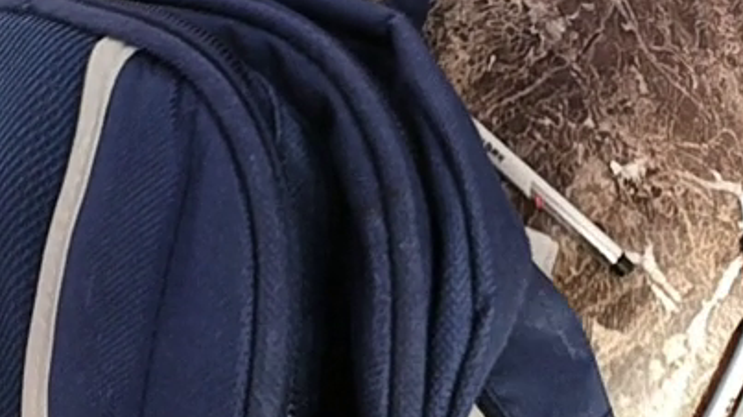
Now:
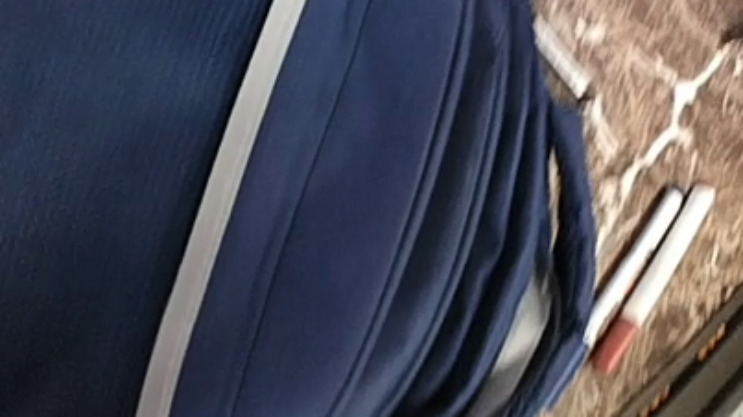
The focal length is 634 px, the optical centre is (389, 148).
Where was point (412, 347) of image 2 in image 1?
out of view
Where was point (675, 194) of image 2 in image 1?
out of view
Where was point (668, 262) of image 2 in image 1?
out of view
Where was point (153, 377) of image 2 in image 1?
out of view
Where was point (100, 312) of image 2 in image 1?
out of view
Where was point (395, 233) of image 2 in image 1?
out of view
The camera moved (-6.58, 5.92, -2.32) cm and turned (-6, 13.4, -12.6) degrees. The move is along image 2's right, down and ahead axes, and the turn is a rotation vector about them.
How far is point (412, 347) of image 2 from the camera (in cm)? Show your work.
Same point in image 1: out of view, so can't triangulate
Estimated depth ≈ 20.4 cm
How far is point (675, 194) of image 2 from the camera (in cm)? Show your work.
Same point in image 1: out of view, so can't triangulate
Estimated depth ≈ 31.4 cm
